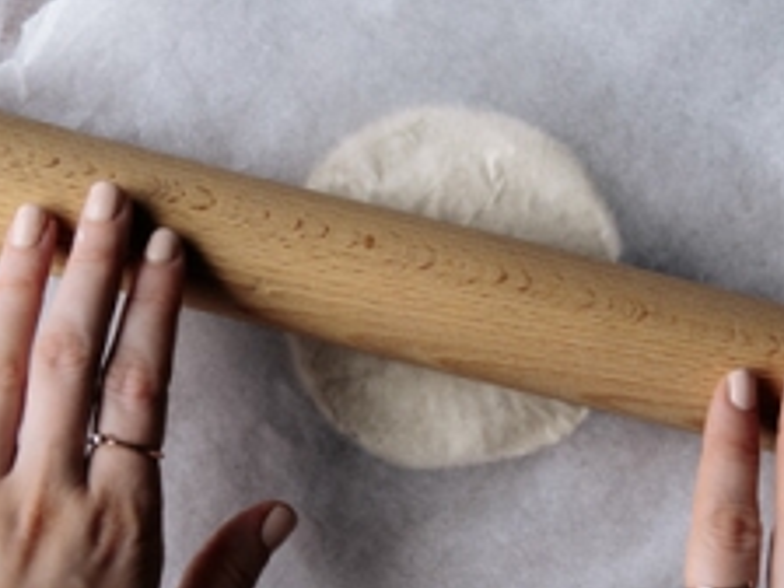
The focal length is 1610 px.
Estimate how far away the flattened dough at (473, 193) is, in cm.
71.7
